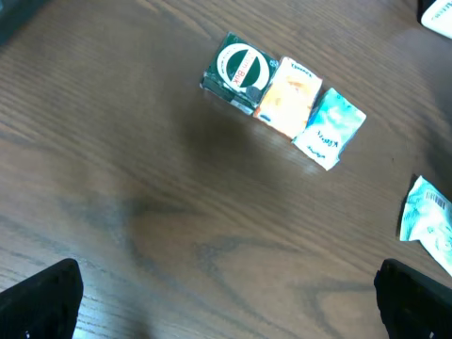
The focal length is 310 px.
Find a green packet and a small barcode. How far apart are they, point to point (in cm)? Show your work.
Green packet: at (239, 72), depth ~ 30.6 cm
Small barcode: at (432, 196), depth ~ 37.1 cm
Difference across the image ~ 27.2 cm
Depth difference = 37.1 - 30.6 = 6.5 cm
Straight-line distance = sqrt(difference across the image**2 + depth difference**2) = sqrt(27.2**2 + 6.5**2) = 28.0 cm
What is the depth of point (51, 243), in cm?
24.4
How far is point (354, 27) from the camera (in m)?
0.41
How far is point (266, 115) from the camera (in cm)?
31.0
